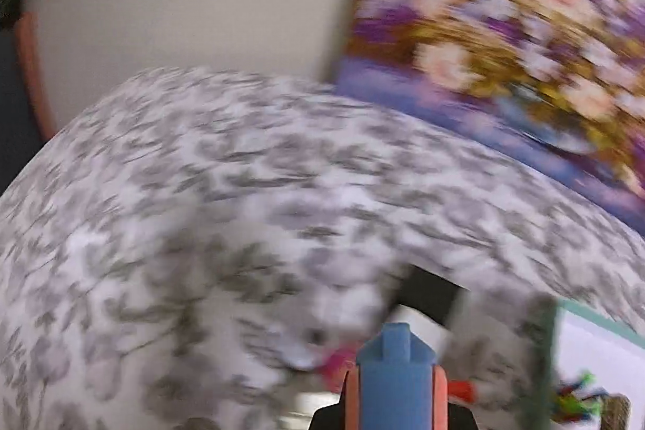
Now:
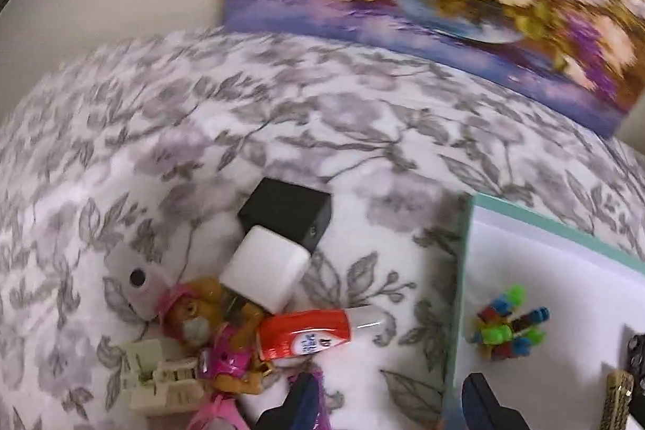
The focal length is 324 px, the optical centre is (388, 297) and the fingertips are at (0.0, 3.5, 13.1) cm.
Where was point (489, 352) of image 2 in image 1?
[562, 419]
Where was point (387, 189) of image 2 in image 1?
[493, 285]
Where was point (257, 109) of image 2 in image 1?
[385, 190]
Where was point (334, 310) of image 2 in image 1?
[461, 381]
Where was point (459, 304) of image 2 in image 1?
[546, 384]
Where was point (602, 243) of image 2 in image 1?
[642, 339]
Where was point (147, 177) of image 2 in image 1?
[282, 231]
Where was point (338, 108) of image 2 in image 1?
[454, 204]
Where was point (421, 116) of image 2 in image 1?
[515, 219]
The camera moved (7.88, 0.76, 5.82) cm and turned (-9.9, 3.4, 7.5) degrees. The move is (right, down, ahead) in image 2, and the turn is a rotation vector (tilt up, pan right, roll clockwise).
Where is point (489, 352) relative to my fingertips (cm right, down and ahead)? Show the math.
In image 1: (562, 419)
Lens distortion: too large to triangulate
Depth ≈ 20.1 cm
Right of the camera ≈ 6.5 cm
Down from the camera ≈ 3.6 cm
From the fingertips = (right, down, depth) - fingertips = (6.5, 3.6, 20.1) - (0.0, 3.5, 13.1) = (6.5, 0.1, 7.0) cm
If I closed now, would that point be between the fingertips? no
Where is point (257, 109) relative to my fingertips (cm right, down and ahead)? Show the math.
In image 1: (385, 190)
Lens distortion: too large to triangulate
Depth ≈ 23.0 cm
Right of the camera ≈ -11.4 cm
Down from the camera ≈ -16.3 cm
From the fingertips = (right, down, depth) - fingertips = (-11.4, -16.3, 23.0) - (0.0, 3.5, 13.1) = (-11.4, -19.8, 9.9) cm
If I closed now, would that point be between the fingertips? no
